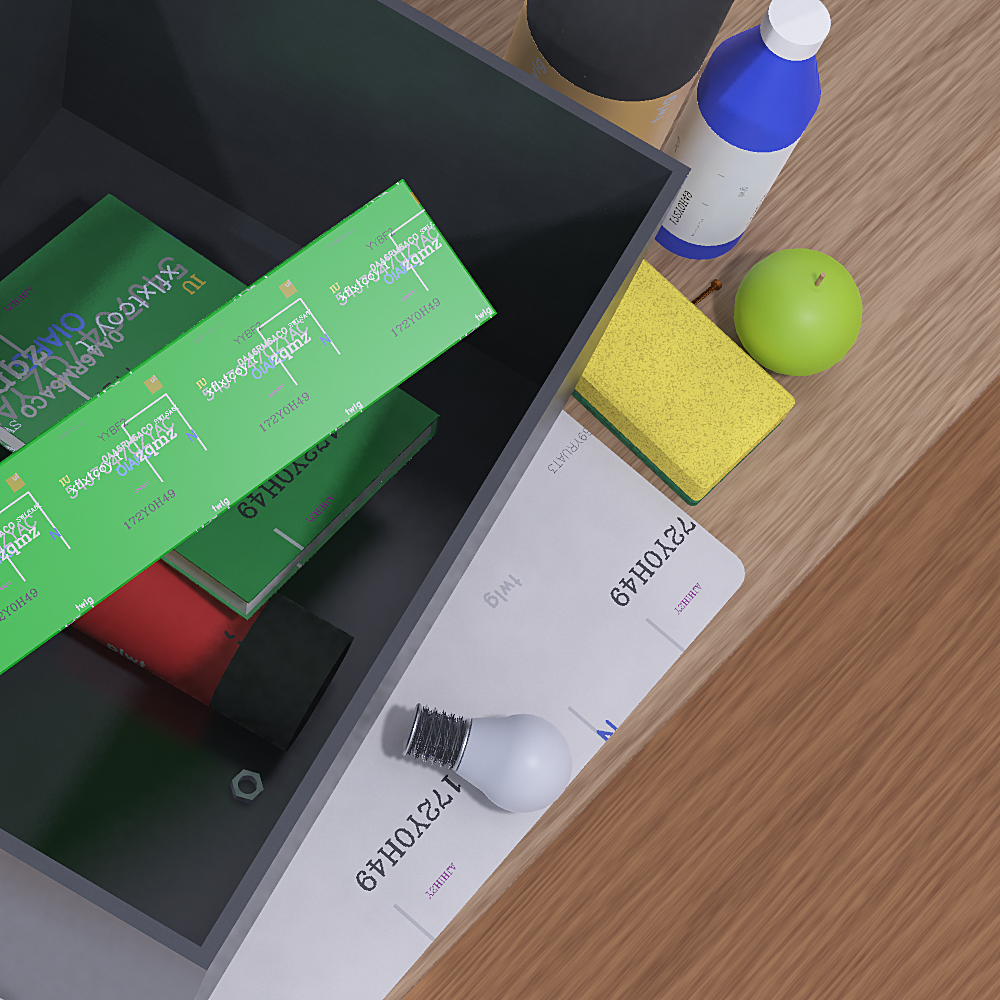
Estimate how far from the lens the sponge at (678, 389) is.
1255 millimeters
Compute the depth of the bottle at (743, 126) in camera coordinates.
1205 millimeters
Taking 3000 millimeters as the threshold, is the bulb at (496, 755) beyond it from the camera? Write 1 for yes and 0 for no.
0
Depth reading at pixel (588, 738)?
1195 millimeters
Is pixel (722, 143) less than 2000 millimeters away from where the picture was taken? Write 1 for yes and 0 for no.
1
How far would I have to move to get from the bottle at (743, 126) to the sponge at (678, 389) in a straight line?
136 millimeters
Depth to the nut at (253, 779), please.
1145 millimeters
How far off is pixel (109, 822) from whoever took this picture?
1128 millimeters
